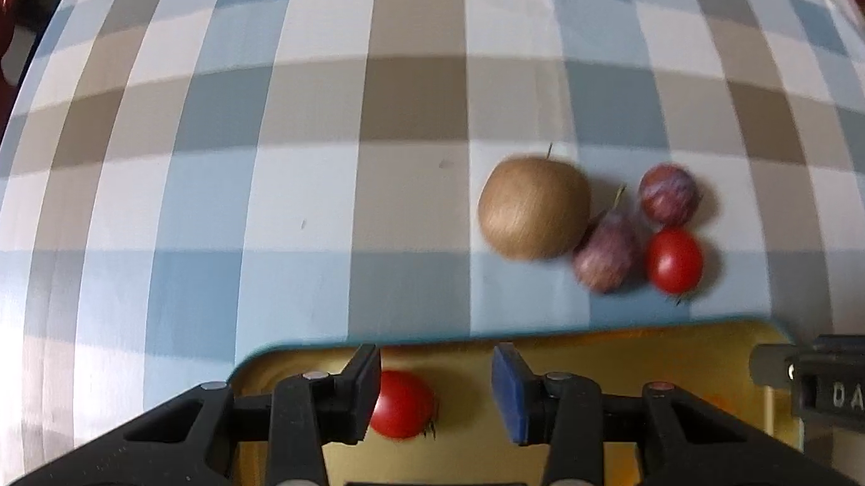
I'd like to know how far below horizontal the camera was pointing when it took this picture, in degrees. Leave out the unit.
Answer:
75
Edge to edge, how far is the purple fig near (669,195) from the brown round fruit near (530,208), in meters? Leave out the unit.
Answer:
0.041
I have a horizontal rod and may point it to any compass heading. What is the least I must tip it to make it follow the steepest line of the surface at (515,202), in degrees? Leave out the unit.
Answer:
34
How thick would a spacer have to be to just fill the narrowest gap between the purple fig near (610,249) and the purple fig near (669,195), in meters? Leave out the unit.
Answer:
0.018
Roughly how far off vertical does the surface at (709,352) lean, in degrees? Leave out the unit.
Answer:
82
